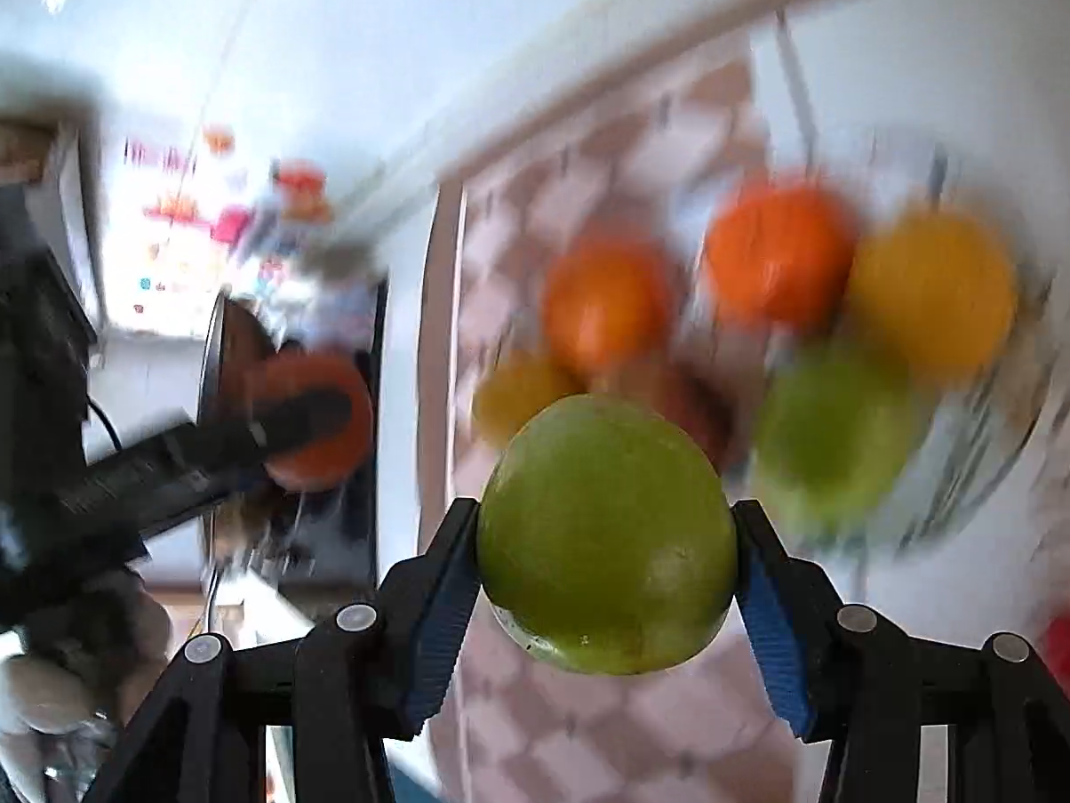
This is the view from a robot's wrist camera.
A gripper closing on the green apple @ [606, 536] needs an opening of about 0.049 m.
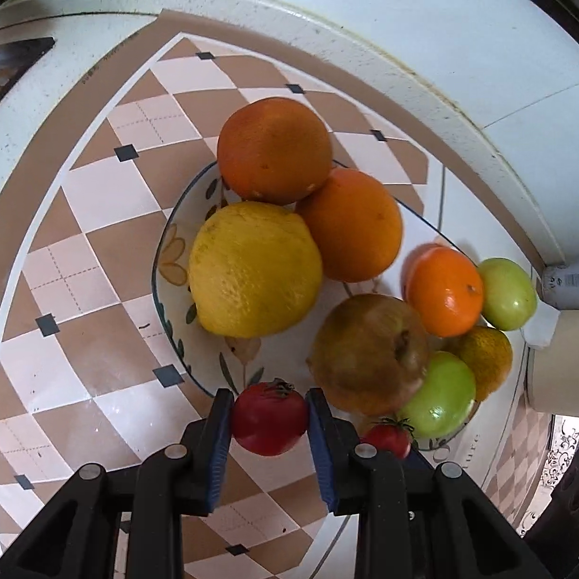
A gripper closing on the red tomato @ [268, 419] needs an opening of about 0.032 m.
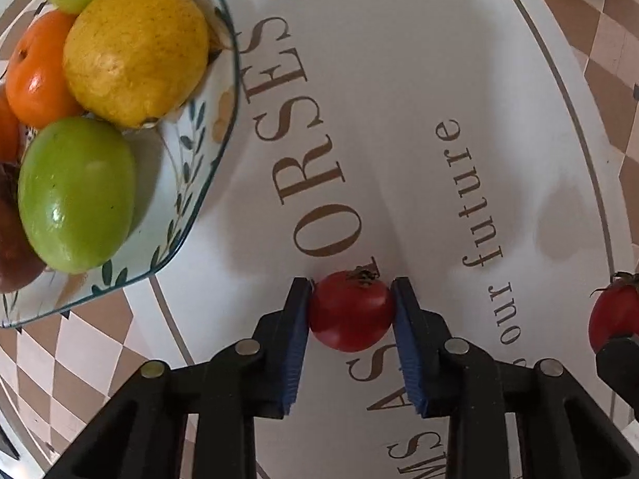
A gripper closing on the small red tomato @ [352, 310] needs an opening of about 0.032 m.
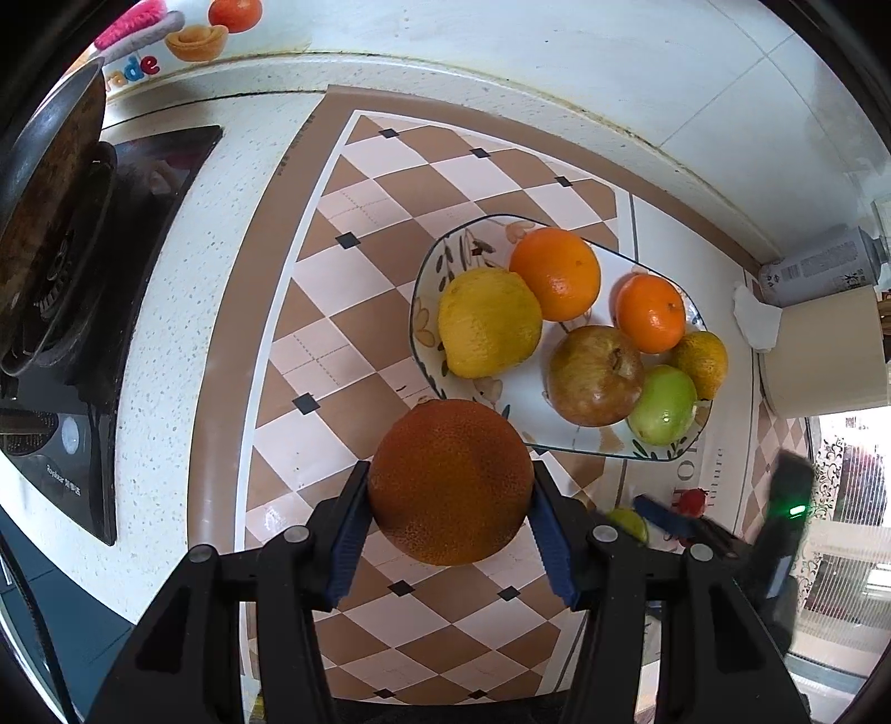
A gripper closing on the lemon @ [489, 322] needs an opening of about 0.058 m.
